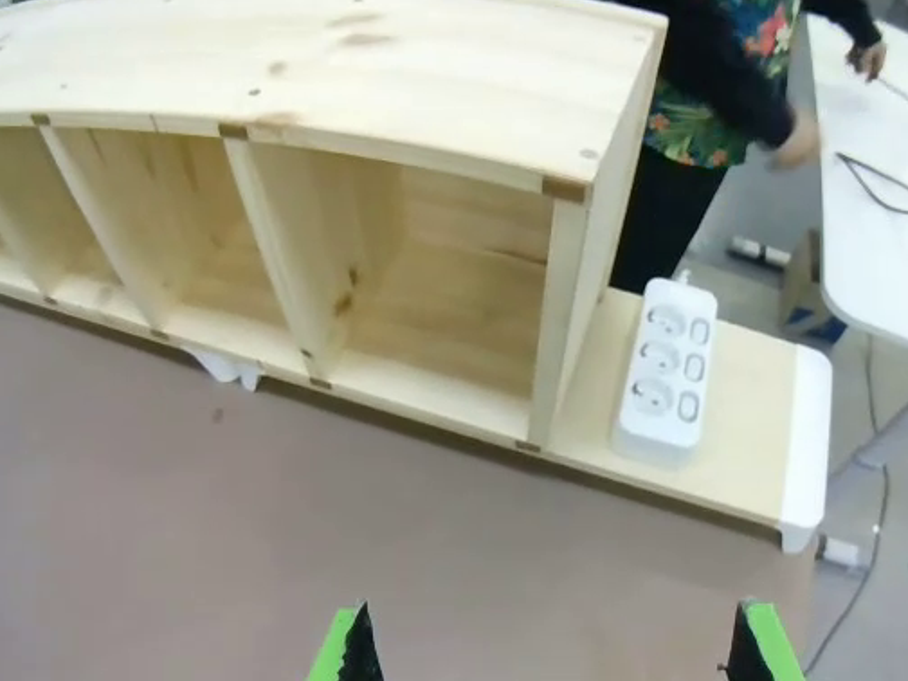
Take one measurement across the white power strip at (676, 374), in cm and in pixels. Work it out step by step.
Physical span ≈ 6.8 cm
Edge pixels: (630, 364), (707, 381)
Span in the image = √((707 - 630)² + (381 - 364)²) = 79 px
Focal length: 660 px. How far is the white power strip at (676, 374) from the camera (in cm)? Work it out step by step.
Distance from the camera = focal length × physical span / span in the image = 660 × 6.8 / 79 = 56.8 cm
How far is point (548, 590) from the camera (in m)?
0.54
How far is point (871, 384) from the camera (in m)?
1.79
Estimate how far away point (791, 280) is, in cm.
183.6
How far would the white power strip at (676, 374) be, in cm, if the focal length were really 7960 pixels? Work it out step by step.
Distance from the camera = focal length × physical span / span in the image = 7960 × 6.8 / 79 = 685.2 cm
